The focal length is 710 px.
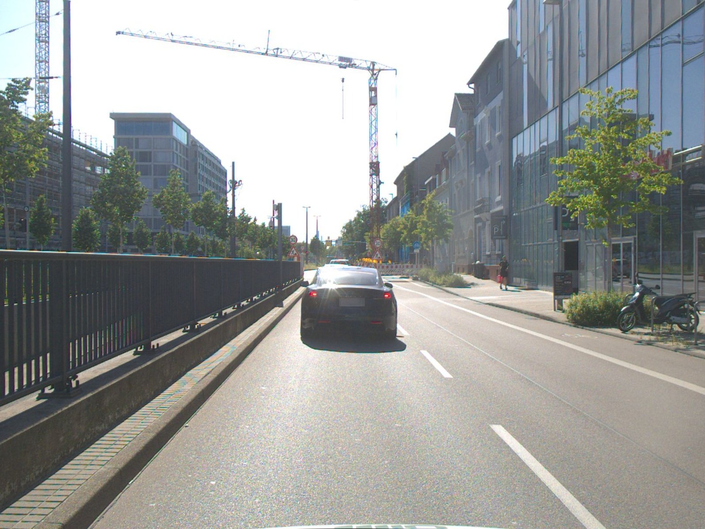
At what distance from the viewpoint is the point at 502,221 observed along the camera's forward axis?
46.6 metres

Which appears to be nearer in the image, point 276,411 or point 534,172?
point 276,411

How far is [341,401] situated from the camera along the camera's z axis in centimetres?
789

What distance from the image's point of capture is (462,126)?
208 ft

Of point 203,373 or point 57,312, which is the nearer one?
point 57,312

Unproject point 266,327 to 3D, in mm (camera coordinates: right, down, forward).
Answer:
(-1800, 1256, 14904)

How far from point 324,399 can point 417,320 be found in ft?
38.6

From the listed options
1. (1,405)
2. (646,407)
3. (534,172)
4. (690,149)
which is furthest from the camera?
(534,172)

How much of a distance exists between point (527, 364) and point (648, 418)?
3.78 meters

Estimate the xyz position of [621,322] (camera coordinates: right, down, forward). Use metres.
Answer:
(6.61, 1.34, 17.49)

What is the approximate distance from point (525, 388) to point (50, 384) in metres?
5.95

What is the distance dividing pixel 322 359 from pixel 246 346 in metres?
1.27

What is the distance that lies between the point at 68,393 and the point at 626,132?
17.4 m

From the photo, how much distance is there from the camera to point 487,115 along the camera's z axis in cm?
5287

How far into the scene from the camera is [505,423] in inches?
277

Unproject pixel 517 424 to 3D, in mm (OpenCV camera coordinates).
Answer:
(1600, 1481, 6927)

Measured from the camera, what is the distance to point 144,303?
24.4 ft

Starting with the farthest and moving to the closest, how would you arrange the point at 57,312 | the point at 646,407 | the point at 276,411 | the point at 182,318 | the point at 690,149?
1. the point at 690,149
2. the point at 182,318
3. the point at 646,407
4. the point at 276,411
5. the point at 57,312

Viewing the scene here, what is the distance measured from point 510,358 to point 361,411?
5.30 m

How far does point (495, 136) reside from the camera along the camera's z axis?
164 feet

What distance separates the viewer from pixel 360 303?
1357 centimetres

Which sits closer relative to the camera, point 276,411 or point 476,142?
point 276,411

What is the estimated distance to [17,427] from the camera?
13.9 feet
